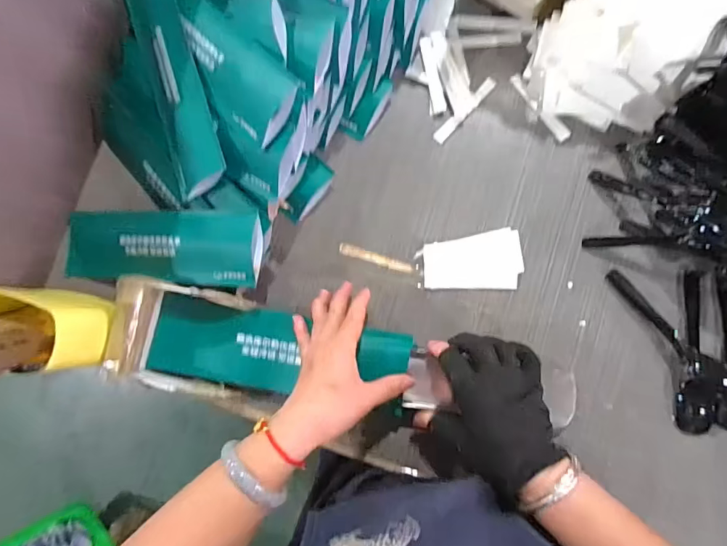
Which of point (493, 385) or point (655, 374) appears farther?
point (655, 374)

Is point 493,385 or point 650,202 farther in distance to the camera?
point 650,202

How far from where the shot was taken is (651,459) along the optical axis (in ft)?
1.378

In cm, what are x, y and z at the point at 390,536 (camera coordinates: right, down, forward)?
(1.8, 16.8, 28.6)

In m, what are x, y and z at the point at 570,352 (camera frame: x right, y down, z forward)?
(0.211, 0.080, 0.438)

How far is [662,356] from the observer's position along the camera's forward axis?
0.423 metres

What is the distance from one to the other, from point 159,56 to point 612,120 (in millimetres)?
492

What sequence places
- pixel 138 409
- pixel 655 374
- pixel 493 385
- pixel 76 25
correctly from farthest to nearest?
pixel 138 409, pixel 76 25, pixel 655 374, pixel 493 385

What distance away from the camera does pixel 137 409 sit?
1254mm

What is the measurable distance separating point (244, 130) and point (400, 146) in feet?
0.555

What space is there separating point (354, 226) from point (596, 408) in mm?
311

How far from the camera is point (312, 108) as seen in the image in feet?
1.430

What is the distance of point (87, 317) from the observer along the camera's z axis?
44.1 centimetres

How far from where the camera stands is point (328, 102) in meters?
0.459

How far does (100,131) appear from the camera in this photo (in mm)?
547

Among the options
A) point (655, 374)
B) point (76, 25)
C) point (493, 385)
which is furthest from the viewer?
point (76, 25)

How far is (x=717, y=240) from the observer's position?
380 millimetres

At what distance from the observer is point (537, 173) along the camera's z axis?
1.498ft

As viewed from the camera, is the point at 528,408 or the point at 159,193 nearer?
the point at 528,408

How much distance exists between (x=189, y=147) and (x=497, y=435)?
16.29 inches

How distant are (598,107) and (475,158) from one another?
134 millimetres

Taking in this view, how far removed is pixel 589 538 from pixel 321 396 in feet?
0.749

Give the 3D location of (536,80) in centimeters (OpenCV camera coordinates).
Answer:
(19.1, -21.1, 46.2)
